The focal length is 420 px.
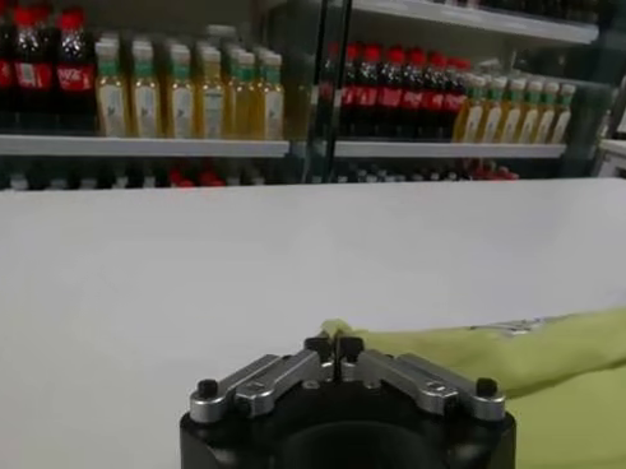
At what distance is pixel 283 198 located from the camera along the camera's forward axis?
20.76 inches

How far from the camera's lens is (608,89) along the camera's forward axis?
1265 mm

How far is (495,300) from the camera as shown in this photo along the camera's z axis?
1.224 feet

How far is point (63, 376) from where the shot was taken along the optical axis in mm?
239

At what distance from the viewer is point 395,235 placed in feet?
1.541

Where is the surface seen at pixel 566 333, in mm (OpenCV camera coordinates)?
(188, 73, 309)

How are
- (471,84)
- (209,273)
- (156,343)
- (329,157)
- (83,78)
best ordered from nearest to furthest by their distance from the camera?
(156,343) → (209,273) → (83,78) → (329,157) → (471,84)

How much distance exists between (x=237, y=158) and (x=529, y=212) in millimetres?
841

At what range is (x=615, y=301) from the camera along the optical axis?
39.7 cm

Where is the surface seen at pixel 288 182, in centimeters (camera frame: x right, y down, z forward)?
(-6.3, -13.4, 109.3)

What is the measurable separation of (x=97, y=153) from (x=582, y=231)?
0.913 m

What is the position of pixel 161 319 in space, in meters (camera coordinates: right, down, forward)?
(-0.108, 0.060, 0.295)

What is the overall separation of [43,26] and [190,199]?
62.0cm

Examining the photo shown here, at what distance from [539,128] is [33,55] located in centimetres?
137.9

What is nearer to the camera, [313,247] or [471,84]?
[313,247]

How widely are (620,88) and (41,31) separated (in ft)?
4.960

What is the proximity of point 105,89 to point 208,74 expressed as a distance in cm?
21.9

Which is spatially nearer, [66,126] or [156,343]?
[156,343]

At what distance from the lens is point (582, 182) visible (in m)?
0.761

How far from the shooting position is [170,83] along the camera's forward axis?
36.30 inches

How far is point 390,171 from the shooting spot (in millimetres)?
1383

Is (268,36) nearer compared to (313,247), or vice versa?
(313,247)

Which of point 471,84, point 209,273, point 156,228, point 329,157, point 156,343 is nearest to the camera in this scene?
point 156,343
